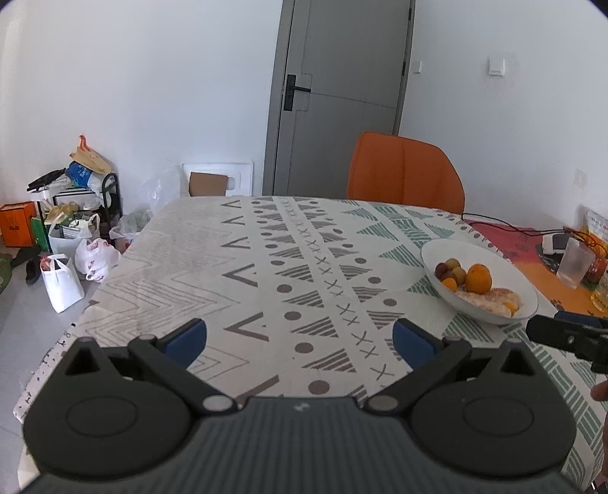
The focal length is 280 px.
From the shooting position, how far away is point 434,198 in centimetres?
89.5

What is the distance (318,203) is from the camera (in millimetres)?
597

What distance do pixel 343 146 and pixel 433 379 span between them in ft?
6.00

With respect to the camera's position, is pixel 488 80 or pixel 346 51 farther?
pixel 346 51

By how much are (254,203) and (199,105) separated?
134.2cm

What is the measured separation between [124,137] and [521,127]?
2155mm

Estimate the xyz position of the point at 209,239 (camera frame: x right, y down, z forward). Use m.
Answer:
(-0.140, -0.022, 0.412)

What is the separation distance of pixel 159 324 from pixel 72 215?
5.471ft

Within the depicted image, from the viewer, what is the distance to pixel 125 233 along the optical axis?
1417 mm

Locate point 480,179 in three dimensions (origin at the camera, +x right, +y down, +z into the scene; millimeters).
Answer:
(801, -334, 1054)

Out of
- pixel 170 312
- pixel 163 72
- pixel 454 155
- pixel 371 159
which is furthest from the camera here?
pixel 163 72

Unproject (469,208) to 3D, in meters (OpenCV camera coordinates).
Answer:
(0.781, -0.215, 1.141)

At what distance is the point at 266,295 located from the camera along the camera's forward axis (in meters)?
0.32

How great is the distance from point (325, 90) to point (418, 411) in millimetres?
1843

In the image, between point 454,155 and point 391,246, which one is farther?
point 454,155

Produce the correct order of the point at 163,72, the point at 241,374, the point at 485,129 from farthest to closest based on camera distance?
the point at 163,72 → the point at 485,129 → the point at 241,374

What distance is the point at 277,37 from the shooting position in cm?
136.0

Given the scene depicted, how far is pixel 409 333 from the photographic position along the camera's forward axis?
0.373 ft

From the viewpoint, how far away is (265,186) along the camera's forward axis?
5.771ft

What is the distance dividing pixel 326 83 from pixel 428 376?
184.1 centimetres

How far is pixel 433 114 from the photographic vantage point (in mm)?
1348

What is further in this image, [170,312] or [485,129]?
[485,129]

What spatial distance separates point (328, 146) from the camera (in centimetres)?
171.3
